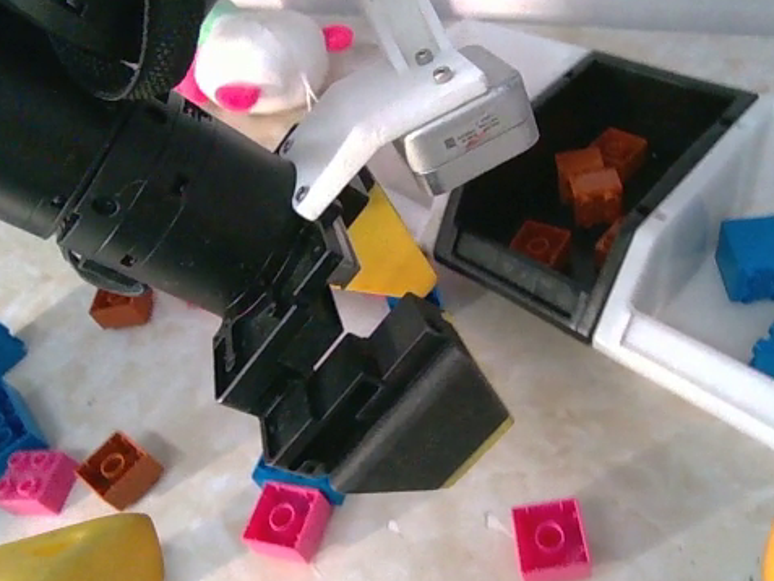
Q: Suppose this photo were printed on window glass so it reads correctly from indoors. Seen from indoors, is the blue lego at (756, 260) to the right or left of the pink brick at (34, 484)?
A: right
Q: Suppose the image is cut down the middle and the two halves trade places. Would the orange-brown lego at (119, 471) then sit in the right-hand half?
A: yes
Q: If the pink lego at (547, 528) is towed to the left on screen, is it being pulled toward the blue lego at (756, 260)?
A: no
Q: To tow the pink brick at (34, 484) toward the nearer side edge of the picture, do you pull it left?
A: yes
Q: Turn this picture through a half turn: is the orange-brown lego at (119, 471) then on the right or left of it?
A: right
